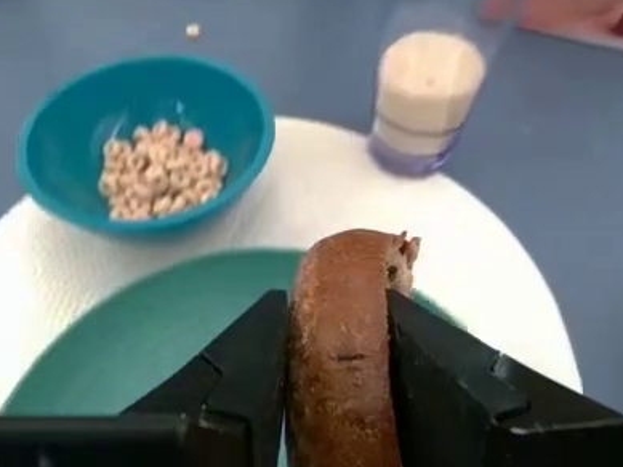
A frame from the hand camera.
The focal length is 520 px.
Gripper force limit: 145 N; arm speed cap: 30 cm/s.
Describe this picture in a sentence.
A black gripper holds a brown, sausage-like item over a green dish on a white surface, with a teal bowl of small ring-shaped pieces and a clear cup of pale contents nearby.
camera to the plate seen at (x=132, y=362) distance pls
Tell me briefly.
Depth: 26.7 cm.
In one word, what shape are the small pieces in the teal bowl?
Rings
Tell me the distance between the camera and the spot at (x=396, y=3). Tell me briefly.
Approximately 28.7 cm.
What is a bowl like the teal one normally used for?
It is normally used for holding or serving food.
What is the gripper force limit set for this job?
145 N
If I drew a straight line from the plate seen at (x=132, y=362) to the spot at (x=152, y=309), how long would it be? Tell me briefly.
That's roughly 2.9 cm.
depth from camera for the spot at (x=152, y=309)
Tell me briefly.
Around 27.8 cm.
